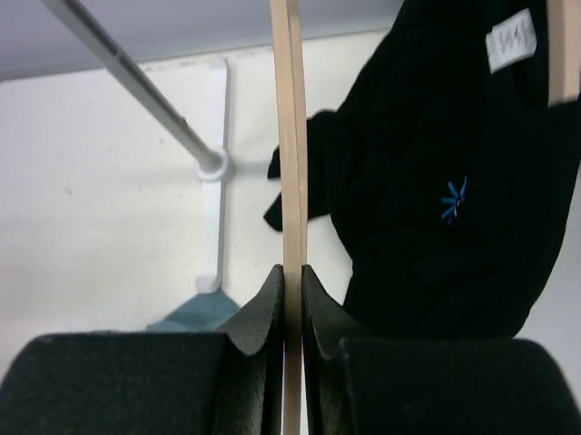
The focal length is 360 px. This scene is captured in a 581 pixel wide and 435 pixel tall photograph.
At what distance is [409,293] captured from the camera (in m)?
0.39

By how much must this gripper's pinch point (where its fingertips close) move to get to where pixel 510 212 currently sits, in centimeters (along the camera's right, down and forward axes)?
(13.2, -2.4, 6.7)

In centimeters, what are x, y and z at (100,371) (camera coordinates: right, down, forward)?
(-1.8, 1.3, 3.2)

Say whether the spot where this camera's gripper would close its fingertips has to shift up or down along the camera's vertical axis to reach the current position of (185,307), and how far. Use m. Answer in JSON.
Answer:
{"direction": "down", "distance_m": 0.101}

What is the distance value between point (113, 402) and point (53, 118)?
2.566 ft

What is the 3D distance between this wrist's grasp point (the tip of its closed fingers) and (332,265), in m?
0.33

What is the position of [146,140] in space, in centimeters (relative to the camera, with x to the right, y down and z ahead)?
(-25.2, -13.9, 59.2)

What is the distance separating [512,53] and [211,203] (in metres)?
0.40

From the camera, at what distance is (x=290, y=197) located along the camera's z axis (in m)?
0.14

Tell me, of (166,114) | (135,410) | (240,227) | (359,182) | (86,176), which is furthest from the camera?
(86,176)

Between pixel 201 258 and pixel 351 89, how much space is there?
33.0 centimetres

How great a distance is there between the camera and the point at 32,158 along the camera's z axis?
2.078 feet

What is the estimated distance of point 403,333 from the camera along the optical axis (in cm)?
40.1

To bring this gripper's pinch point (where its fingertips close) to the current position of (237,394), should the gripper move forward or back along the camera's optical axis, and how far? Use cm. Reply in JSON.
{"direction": "back", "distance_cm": 10.5}

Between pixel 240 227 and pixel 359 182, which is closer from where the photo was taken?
pixel 359 182

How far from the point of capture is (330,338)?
75 mm

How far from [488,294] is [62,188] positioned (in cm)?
65.3

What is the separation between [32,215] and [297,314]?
0.66 metres

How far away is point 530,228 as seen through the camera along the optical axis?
0.655 feet

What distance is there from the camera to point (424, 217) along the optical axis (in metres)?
0.39

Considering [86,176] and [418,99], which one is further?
[86,176]

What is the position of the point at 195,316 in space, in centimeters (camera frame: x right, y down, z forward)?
(-14.0, 12.8, 48.7)

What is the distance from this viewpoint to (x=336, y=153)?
0.44 metres

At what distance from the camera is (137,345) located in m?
0.03

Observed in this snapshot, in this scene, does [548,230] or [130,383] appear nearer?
[130,383]

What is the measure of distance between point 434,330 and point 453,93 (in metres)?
0.27

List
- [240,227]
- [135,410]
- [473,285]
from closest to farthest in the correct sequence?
[135,410], [473,285], [240,227]
